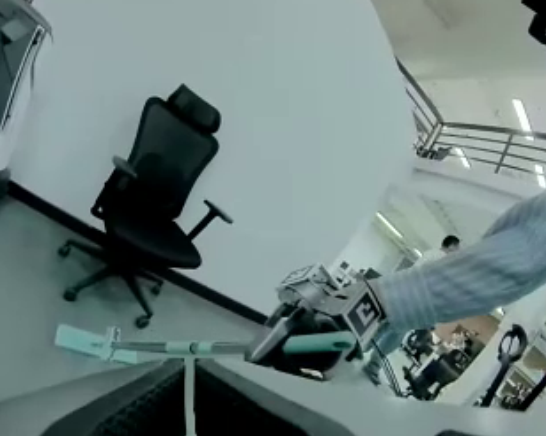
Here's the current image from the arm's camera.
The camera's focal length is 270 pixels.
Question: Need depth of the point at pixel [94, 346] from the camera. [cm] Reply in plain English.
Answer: It's roughly 84 cm from the lens.

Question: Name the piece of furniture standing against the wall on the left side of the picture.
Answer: It is an office chair with a headrest and armrests.

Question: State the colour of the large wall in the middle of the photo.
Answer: White or pale grey

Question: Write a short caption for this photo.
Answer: Tilted wrist-camera view of an office

